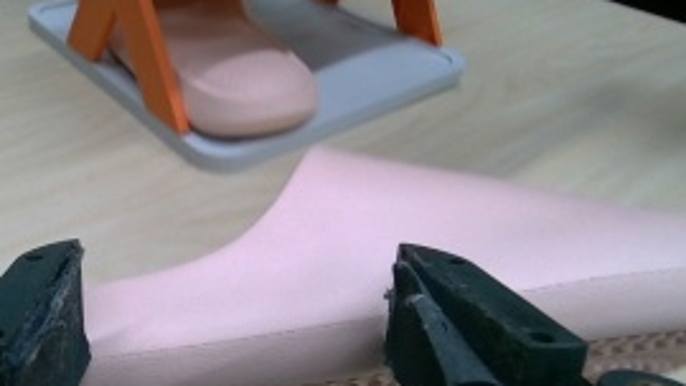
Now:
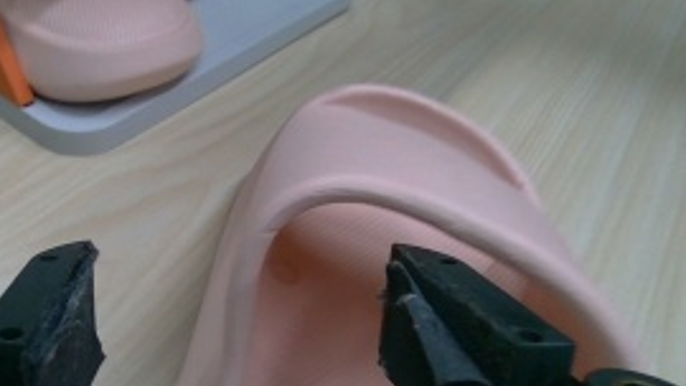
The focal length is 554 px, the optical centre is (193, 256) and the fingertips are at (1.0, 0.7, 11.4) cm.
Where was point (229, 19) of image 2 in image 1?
[347, 86]
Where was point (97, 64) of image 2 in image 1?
[238, 110]
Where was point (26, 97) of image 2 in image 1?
[185, 129]
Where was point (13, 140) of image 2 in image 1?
[171, 158]
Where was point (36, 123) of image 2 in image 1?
[189, 148]
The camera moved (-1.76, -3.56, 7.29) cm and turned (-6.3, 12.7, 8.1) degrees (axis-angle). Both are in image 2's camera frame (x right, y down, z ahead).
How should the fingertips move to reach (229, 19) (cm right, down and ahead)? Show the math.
In image 1: (347, 86)
Lens distortion: small
Without the rotation = (347, 86) rotated by (6.3, -12.7, -8.1) degrees = (195, 11)
Shift in x = 195 - 229 = -34 px
Pixels from centre = 195 - 193 = 2 px
Depth = (focal length * move right - pixels from centre * move ahead) / shift = (554 * (-1.76) - 2 * 7.29) / (-34) = (-975.04 - 14.58) / (-34) = -989.62 / (-34) = 29.1 cm
Right of the camera ≈ 1.9 cm
Down from the camera ≈ -12.6 cm
Offset = (right, down, depth) - fingertips = (1.9, -12.6, 29.1) - (1.0, 0.7, 11.4) = (0.9, -13.3, 17.7) cm
Is that point where the fingertips would close? no
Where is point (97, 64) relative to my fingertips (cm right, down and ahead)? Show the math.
In image 1: (238, 110)
Lens distortion: small
Without the rotation = (238, 110) rotated by (6.3, -12.7, -8.1) degrees = (88, 44)
Shift in y = 44 - 64 = -20 px
Pixels from centre = 44 - 256 = -212 px
Depth = (focal length * move down - pixels from centre * move ahead) / shift = (554 * (-3.56) - (-212) * 7.29) / (-20) = (-1972.24 - (-1545.48)) / (-20) = -426.76 / (-20) = 21.3 cm
Right of the camera = (x - centre x) * depth / focal length = (97 - 193) * 21.3 / 554 = -3.7 cm
Down from the camera = (y - centre y) * depth / focal length = (64 - 256) * 21.3 / 554 = -7.4 cm
Offset = (right, down, depth) - fingertips = (-3.7, -7.4, 21.3) - (1.0, 0.7, 11.4) = (-4.7, -8.1, 9.9) cm
Is that point where the fingertips would close? no
